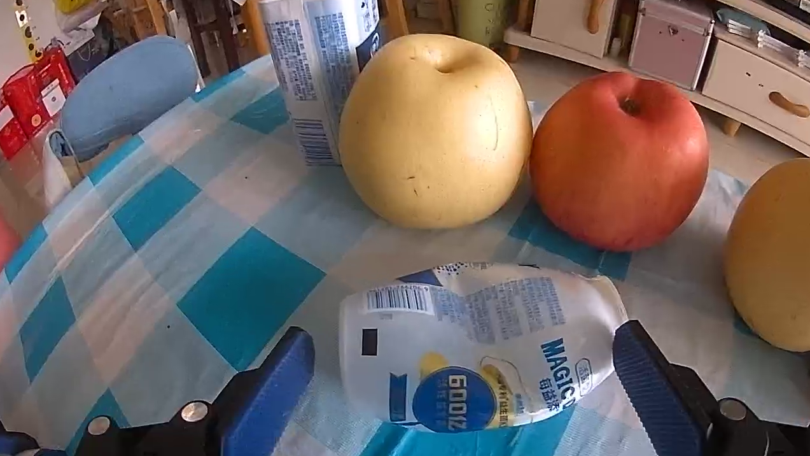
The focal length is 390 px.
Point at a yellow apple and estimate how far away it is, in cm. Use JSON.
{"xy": [434, 139], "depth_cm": 12.6}
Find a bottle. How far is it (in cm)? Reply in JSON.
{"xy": [317, 2], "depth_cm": 13.2}
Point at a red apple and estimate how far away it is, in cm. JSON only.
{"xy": [618, 165], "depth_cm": 12.5}
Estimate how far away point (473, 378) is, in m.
0.100
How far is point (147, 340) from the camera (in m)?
0.127
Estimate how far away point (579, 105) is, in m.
0.134
